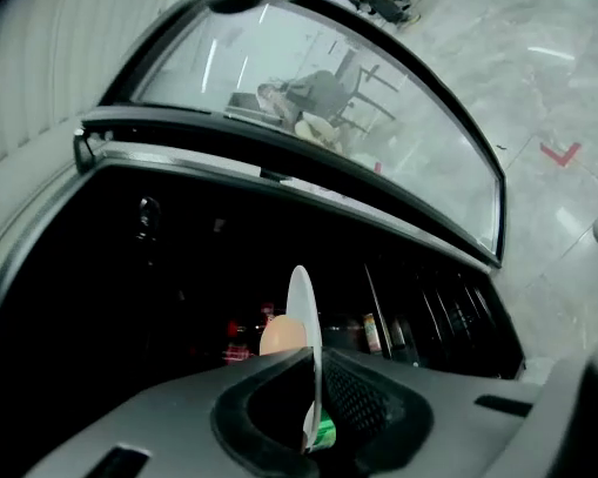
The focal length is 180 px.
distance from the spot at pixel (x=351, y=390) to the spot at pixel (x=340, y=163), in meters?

0.231m

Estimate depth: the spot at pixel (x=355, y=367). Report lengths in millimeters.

70mm

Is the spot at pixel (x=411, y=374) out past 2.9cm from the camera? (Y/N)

Y

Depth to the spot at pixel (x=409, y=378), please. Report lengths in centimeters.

5.2cm

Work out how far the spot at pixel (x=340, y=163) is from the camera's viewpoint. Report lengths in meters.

0.219m

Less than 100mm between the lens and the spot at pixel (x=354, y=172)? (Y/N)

N

